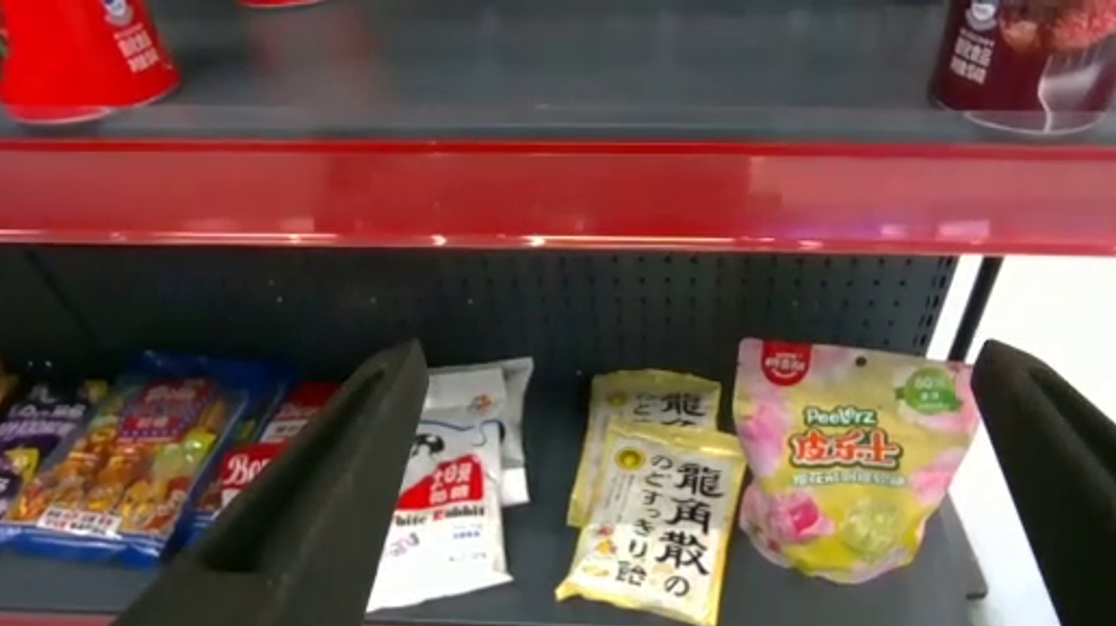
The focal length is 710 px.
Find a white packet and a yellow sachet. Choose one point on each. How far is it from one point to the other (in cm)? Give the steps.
White packet: pixel (443, 562), depth ≈ 60.0 cm
Yellow sachet: pixel (655, 533), depth ≈ 61.0 cm
Offset in the image plane ≈ 18.1 cm
Depth offset = 61.0 − 60.0 = 1.0 cm
Distance = √(offset in the image plane² + depth offset²) = √(18.1² + 1.0²) = 18.1 cm
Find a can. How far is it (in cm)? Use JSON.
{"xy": [1036, 53], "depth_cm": 24.6}
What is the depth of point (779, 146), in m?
0.264
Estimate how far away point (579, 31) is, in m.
0.359
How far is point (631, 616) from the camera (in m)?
0.581
